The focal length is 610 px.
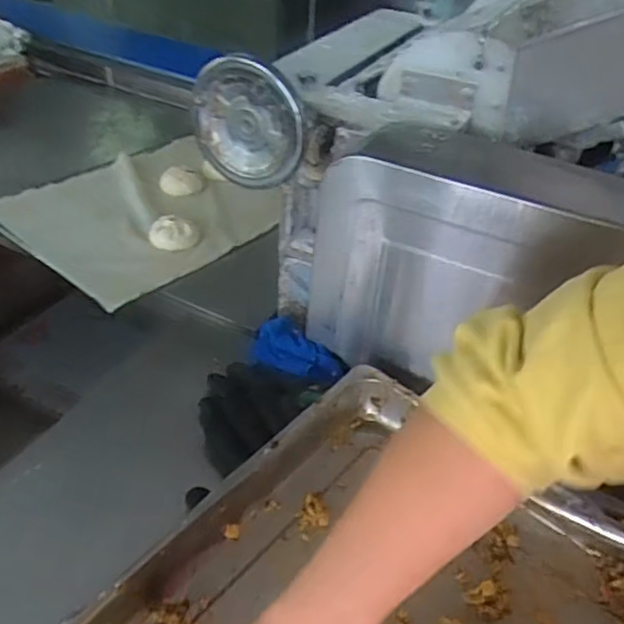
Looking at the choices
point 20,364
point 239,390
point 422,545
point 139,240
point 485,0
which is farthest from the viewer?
point 20,364

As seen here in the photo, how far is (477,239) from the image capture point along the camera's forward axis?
0.558 metres

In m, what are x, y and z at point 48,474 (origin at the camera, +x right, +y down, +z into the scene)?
(-0.260, 0.160, 0.605)

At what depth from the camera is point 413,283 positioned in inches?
24.57

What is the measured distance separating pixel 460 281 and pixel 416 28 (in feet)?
1.747

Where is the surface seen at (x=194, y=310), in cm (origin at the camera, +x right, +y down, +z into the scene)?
(-17.2, -0.2, 89.8)

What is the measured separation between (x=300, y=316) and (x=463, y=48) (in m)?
0.402

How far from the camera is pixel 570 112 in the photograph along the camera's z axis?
61.2cm

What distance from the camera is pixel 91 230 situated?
3.452 ft

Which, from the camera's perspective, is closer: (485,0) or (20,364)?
(485,0)

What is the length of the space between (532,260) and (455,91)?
23.0cm

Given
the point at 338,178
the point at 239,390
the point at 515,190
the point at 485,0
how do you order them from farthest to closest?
the point at 485,0 → the point at 239,390 → the point at 338,178 → the point at 515,190

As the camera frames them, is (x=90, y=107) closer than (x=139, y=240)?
No

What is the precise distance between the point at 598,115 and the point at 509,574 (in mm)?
440

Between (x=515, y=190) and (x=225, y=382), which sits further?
(x=225, y=382)

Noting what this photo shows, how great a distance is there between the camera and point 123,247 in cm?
102.0

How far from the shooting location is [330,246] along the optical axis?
646mm

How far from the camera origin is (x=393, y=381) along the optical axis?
64.6 cm

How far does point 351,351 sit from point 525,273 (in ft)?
0.756

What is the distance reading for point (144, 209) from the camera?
1125 millimetres

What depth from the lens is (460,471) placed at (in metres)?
0.343

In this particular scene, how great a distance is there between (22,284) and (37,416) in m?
0.494

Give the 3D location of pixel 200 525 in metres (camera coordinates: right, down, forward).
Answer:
(-0.096, 0.184, 0.528)
